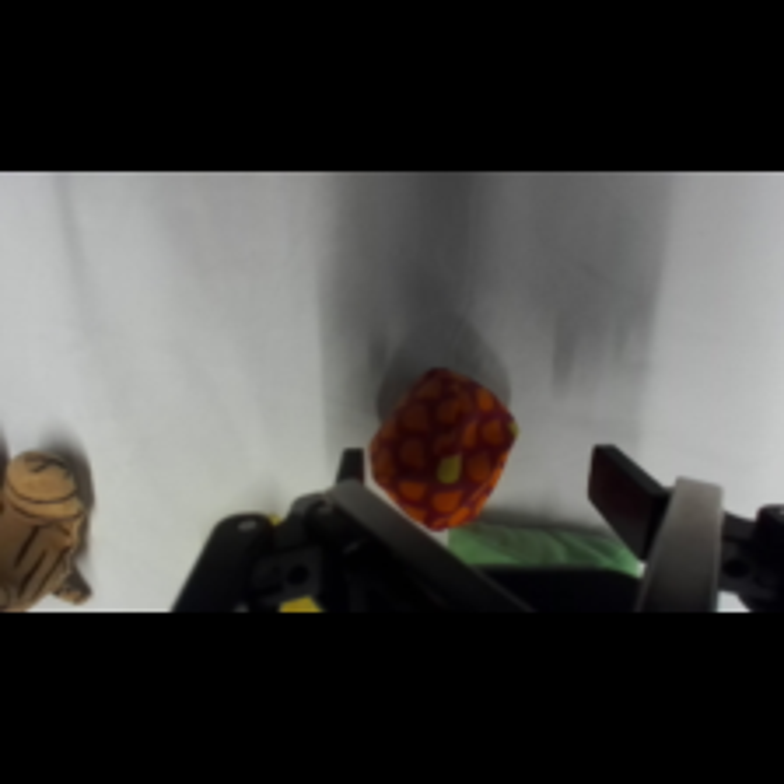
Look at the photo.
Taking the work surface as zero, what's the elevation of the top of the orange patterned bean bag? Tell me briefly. Its top is 5.9 cm up.
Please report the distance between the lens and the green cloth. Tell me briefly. It's 21.4 cm away.
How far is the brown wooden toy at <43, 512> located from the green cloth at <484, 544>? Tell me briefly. Approximately 22.3 cm.
